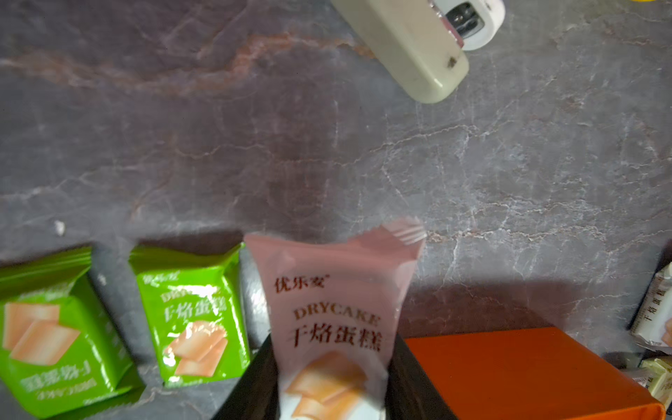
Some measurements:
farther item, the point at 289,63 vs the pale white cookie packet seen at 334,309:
The point at 289,63
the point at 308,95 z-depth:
11.9 cm
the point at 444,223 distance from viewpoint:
15.3 cm
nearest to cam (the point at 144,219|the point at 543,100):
The point at 144,219
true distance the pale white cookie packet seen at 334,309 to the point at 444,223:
11.0 cm
